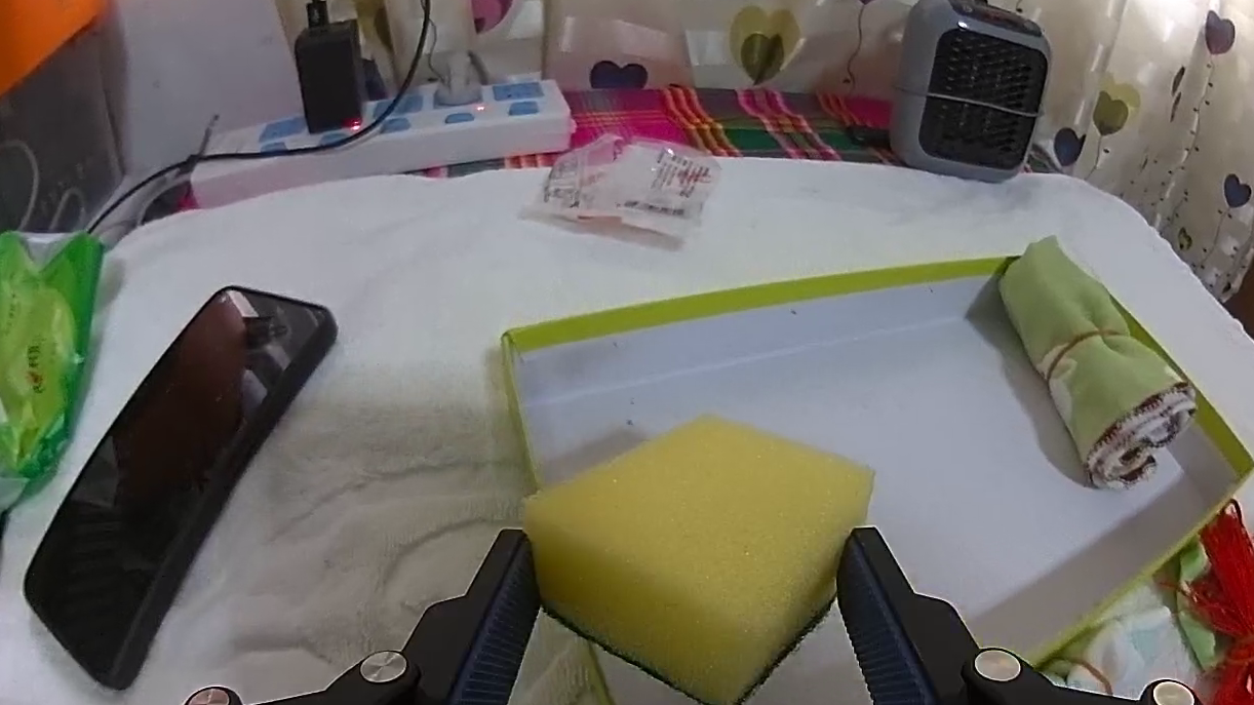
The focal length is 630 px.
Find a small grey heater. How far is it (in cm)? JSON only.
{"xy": [971, 87], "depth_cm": 37.6}
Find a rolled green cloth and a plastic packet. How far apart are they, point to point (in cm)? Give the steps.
Rolled green cloth: at (1094, 364), depth ≈ 21.1 cm
Plastic packet: at (627, 190), depth ≈ 30.1 cm
Difference across the image ≈ 20.8 cm
Depth difference = 30.1 - 21.1 = 9.0 cm
Straight-line distance = sqrt(difference across the image^2 + depth difference^2) = sqrt(20.8^2 + 9.0^2) = 22.7 cm
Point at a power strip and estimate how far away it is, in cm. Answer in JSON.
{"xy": [391, 133], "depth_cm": 33.6}
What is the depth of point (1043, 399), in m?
0.247
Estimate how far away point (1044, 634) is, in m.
0.170
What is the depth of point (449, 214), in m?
0.292
